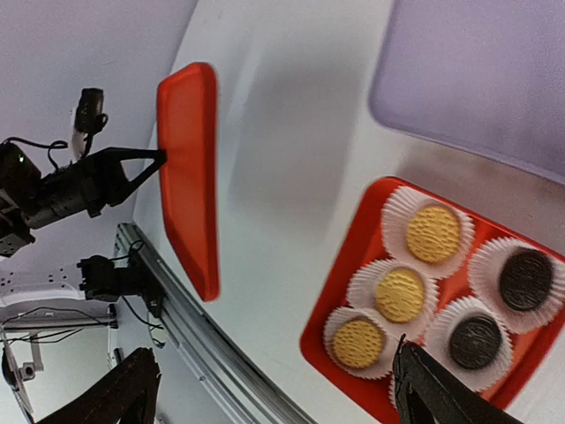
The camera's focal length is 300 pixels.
**If I nudge the yellow cookie at (401,287) horizontally to increase its separation from the gripper, does it move left or right?
A. left B. right**
B

**Moving the lavender tray at (470,79) away from the photo's centre by pushing: which side is the pusher on, right or left?
A. left B. right**
A

**With pixel columns counted from the left edge, is the centre column minus the golden cookie at (434,231)'s column negative or positive?
A. negative B. positive**
A

